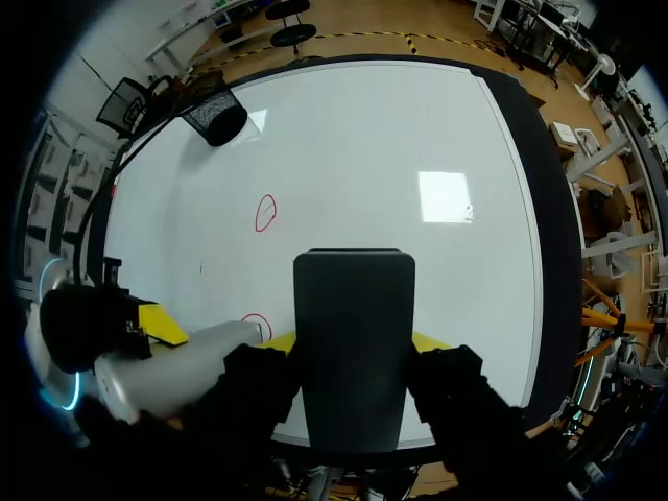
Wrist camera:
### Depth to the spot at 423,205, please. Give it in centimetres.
~23.3 cm.

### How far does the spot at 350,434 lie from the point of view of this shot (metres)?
~0.086 m.

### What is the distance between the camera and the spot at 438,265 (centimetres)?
~22.2 cm.

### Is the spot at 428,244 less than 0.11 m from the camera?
Nope.

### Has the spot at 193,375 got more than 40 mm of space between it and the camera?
Yep.

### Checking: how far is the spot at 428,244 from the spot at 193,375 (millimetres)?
~243 mm.

